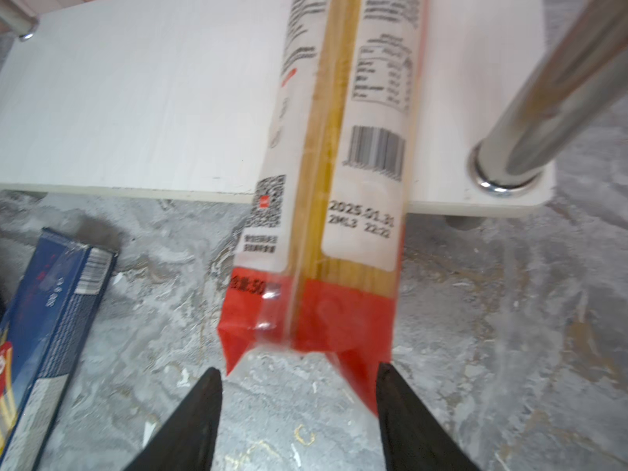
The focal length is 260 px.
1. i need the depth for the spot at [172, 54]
approx. 8 in
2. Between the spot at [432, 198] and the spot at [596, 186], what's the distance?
approx. 5 in
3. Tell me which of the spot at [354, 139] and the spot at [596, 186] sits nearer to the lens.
the spot at [354, 139]
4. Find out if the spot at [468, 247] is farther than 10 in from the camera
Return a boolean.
false
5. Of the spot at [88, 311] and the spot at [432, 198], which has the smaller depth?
the spot at [432, 198]
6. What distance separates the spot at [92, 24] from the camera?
approx. 10 in
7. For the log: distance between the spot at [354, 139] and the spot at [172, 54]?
approx. 8 in
